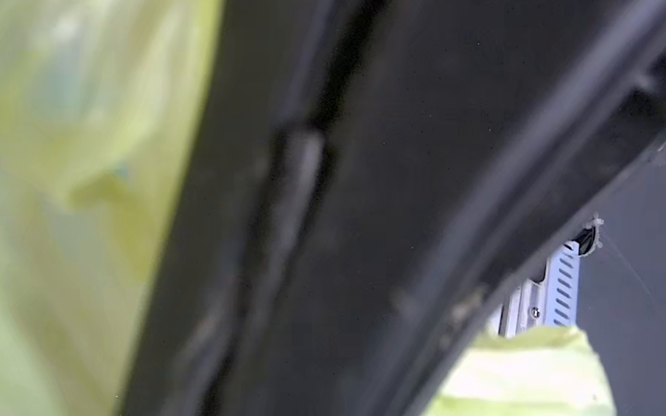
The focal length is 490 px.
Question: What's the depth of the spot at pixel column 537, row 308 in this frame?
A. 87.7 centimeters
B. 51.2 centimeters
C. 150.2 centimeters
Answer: B. 51.2 centimeters

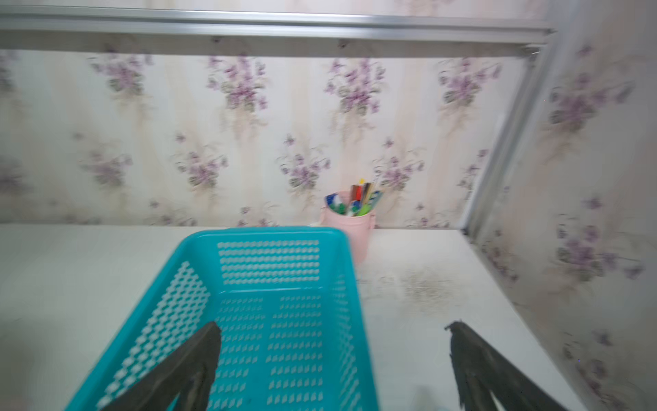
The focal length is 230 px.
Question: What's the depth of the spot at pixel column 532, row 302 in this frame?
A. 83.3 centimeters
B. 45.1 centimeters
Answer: B. 45.1 centimeters

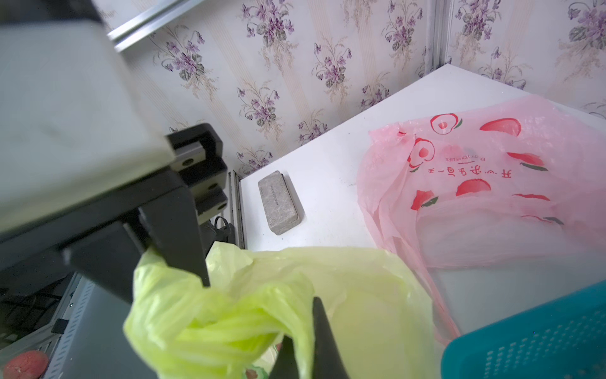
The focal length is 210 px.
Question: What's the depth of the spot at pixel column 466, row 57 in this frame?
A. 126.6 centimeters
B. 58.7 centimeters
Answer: B. 58.7 centimeters

